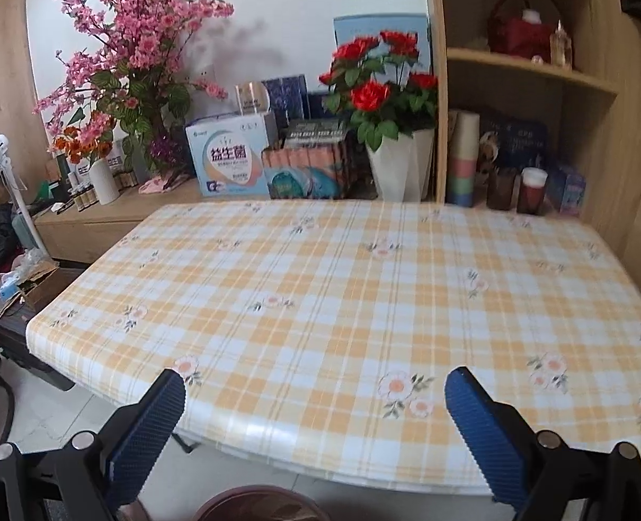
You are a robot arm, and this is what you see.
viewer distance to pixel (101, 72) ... 81.1 centimeters
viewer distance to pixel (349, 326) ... 42.8 centimeters
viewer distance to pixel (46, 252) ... 137.9 centimeters
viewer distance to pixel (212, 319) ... 46.6 centimeters
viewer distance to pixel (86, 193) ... 119.6 centimeters
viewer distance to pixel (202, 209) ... 83.4 centimeters
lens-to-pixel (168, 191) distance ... 113.1 centimeters
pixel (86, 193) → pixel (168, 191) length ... 49.7 centimeters
